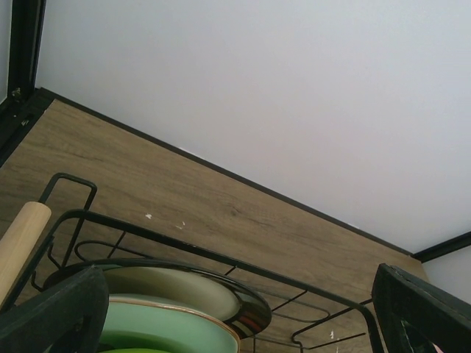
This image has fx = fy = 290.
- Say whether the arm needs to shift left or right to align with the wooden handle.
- Left
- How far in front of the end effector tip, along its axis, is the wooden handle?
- About 3.2 in
